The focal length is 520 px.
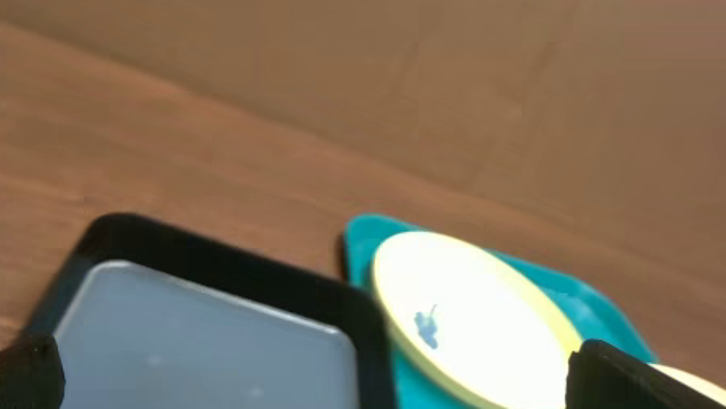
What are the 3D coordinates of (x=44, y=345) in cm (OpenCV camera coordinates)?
(-5.5, 2.4, 8.6)

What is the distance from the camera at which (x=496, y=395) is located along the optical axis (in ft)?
1.234

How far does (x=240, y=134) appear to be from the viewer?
0.546 meters

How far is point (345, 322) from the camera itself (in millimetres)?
348

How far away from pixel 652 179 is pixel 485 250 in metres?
0.308

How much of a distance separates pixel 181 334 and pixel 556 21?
20.67 inches

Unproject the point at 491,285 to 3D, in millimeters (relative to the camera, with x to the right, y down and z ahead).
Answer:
(117, 75, 499)

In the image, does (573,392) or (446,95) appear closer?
(573,392)

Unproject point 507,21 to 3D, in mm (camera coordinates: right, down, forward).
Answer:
(162, -206, 594)

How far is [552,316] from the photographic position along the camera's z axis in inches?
19.04

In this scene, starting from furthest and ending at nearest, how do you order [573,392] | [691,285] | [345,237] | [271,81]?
[691,285], [271,81], [345,237], [573,392]

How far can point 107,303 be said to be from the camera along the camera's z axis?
289mm

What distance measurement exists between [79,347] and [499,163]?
54.8cm

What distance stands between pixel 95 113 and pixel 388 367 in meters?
0.343

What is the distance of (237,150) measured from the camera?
516mm

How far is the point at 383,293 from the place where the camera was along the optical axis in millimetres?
402

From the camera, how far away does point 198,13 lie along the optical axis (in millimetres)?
549

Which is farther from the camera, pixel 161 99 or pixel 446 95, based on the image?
pixel 446 95

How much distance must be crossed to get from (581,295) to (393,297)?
25.1 centimetres

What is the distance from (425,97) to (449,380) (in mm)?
364

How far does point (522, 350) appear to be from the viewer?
0.444 m

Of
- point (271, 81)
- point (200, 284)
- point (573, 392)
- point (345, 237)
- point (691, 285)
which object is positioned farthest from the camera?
point (691, 285)

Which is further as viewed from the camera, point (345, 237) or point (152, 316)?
point (345, 237)
